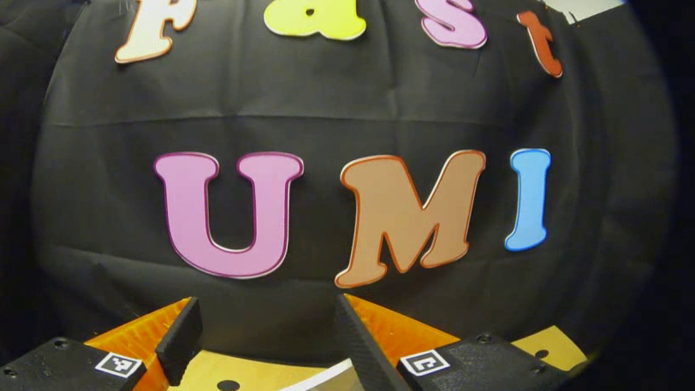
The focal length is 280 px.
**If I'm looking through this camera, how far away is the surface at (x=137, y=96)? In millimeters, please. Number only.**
406

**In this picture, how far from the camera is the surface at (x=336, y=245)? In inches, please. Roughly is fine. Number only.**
20

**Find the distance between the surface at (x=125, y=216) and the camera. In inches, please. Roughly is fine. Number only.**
17

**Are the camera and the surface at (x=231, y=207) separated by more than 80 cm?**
no

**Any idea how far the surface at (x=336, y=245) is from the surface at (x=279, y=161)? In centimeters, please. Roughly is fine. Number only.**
21

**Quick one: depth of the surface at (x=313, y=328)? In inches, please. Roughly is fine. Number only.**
21

